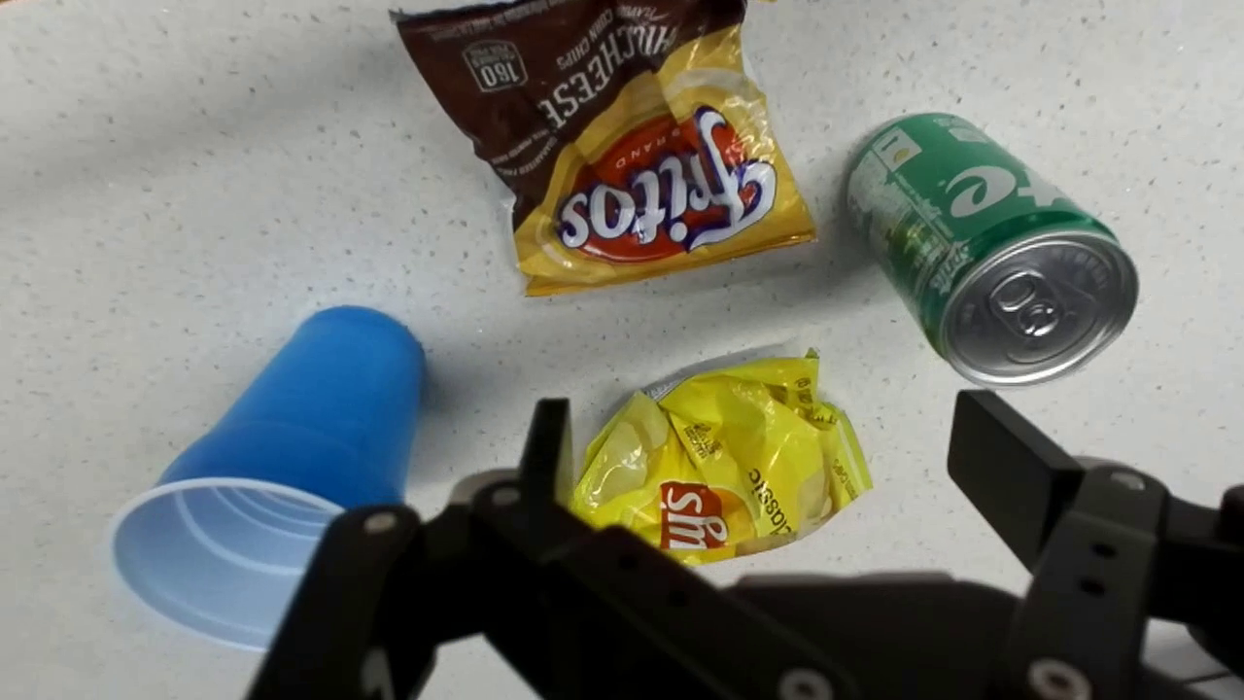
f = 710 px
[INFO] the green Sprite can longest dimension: 11 cm.
